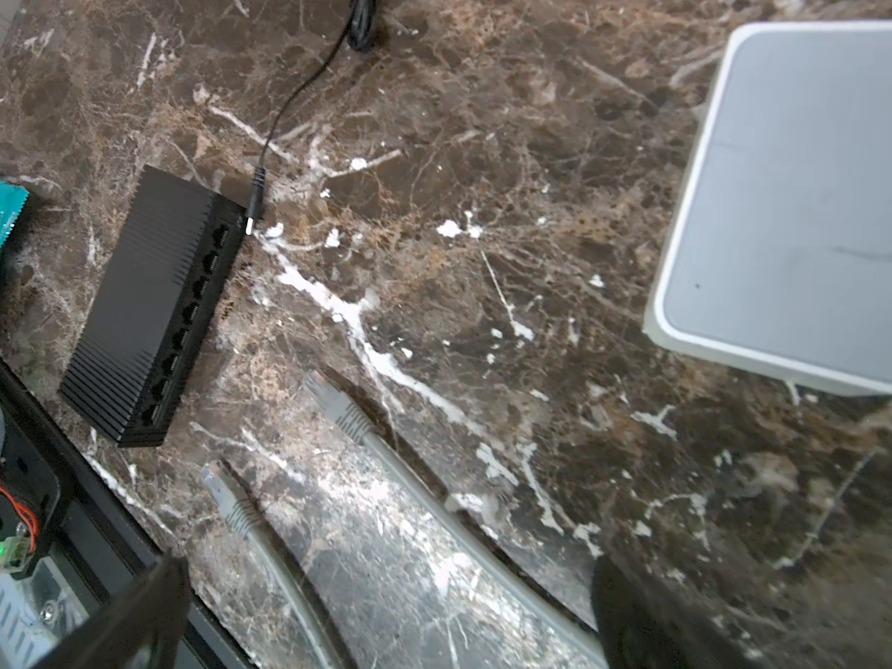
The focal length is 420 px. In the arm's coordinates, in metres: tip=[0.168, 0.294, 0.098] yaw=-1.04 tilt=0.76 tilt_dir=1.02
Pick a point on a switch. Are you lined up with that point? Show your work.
Switch: pixel (156, 304)
Spot straight below the gripper: (478, 505)
Offset right in the picture ~ -0.166 m
Offset up in the picture ~ 0.093 m
Picture right, in the arm's axes = (cos(yaw), sin(yaw)) = (cos(-1.04), sin(-1.04)) = (0.506, -0.862)
Picture up, in the arm's axes = (-sin(yaw), cos(yaw)) = (0.862, 0.506)
Move = offset right * picture right + offset up * picture up = -0.166 * (0.506, -0.862) + 0.093 * (0.862, 0.506) = (-0.004, 0.190) m
New position = tip + move = (0.168, 0.294) + (-0.004, 0.190) = (0.164, 0.484) m
Length of the move = sqrt((-0.004)**2 + 0.190**2) = 0.190 m
Lined up (within 0.02 m)? 0.190 >= 0.02, so no
